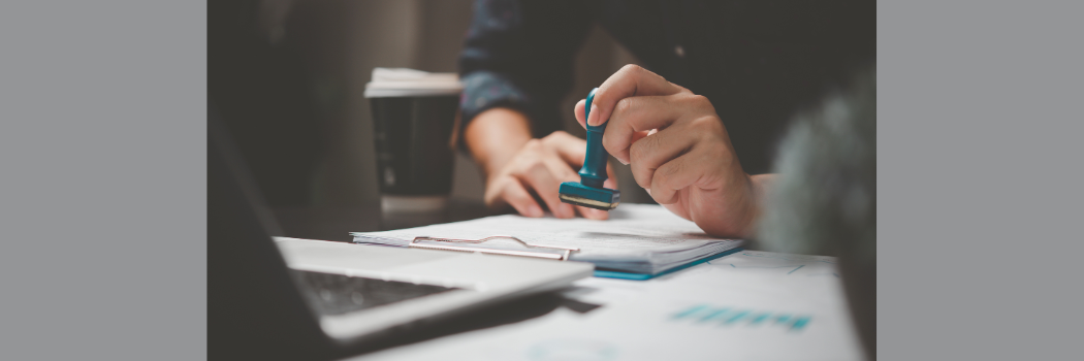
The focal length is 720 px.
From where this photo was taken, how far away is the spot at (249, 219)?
0.266 meters from the camera.
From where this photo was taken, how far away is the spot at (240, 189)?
0.261 meters from the camera.
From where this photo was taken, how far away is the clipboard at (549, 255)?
0.452 meters from the camera.
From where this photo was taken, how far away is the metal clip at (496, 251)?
0.472 meters from the camera.
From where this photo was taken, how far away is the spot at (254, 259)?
0.273 meters from the camera.
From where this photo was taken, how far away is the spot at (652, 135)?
0.555 meters from the camera.
